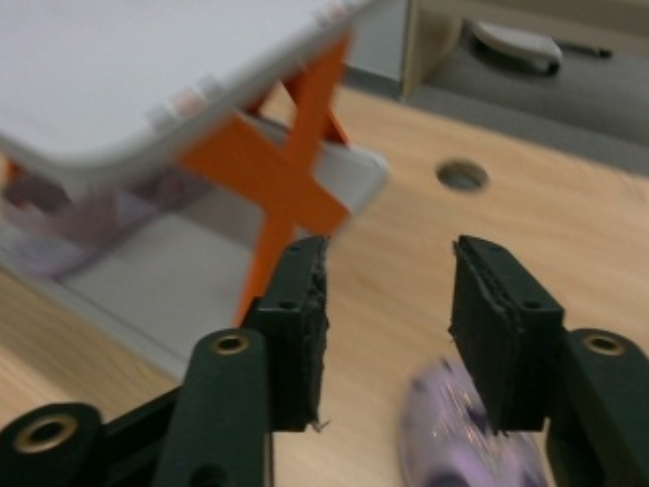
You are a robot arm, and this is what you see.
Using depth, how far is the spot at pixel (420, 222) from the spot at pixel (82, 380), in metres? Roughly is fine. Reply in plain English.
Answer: Straight-line distance, the spot at pixel (420, 222) to the spot at pixel (82, 380): 0.27 m.
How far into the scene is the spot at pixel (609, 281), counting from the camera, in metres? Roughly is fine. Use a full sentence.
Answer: From where the picture was taken, the spot at pixel (609, 281) is about 0.32 m away.
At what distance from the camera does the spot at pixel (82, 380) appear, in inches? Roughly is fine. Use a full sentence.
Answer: From where the picture was taken, the spot at pixel (82, 380) is about 11 in away.
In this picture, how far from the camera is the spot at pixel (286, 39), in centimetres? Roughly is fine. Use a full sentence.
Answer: Relative to the camera, the spot at pixel (286, 39) sits at a depth of 21 cm.
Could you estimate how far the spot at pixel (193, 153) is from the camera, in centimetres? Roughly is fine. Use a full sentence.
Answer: The distance between the lens and the spot at pixel (193, 153) is 20 cm.
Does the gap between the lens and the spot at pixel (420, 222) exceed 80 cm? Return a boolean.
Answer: False
